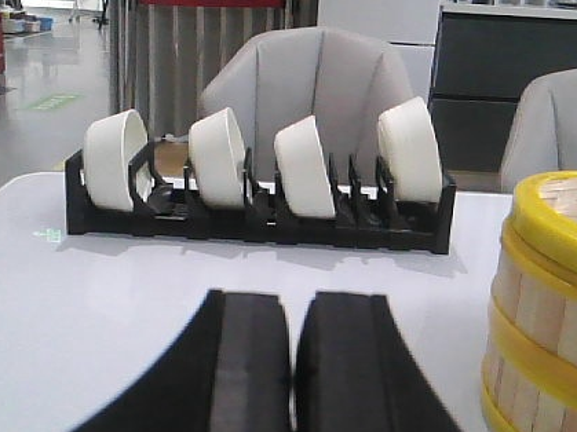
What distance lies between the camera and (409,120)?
0.70 m

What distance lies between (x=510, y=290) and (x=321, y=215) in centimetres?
31.4

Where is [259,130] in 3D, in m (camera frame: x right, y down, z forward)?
(-0.066, -0.197, 1.534)

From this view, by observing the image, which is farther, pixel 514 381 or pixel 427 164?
pixel 427 164

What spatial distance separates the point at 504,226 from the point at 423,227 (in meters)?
0.28

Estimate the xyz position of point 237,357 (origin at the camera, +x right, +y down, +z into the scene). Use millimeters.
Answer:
(-7, 20, 98)

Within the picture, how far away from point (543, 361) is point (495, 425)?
7.1cm

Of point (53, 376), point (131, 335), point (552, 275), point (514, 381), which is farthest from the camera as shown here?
point (131, 335)

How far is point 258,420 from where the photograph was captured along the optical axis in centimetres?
8.6

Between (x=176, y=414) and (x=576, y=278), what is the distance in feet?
1.06

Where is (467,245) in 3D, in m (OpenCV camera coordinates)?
(0.196, 0.032, 0.741)

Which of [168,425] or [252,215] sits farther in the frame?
[252,215]

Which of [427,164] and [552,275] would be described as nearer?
[552,275]

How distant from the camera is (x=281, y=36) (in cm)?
152.3

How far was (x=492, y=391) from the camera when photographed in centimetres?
44.3

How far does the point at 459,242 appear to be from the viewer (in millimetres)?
749

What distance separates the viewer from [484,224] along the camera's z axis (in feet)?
2.64

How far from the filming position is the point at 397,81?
1436 mm

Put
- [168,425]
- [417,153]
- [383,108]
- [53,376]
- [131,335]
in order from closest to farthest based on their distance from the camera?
[168,425] < [53,376] < [131,335] < [417,153] < [383,108]

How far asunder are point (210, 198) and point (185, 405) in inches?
25.08

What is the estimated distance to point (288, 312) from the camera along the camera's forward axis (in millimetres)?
575

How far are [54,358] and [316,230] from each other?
0.30 m

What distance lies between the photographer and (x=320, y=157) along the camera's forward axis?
688mm
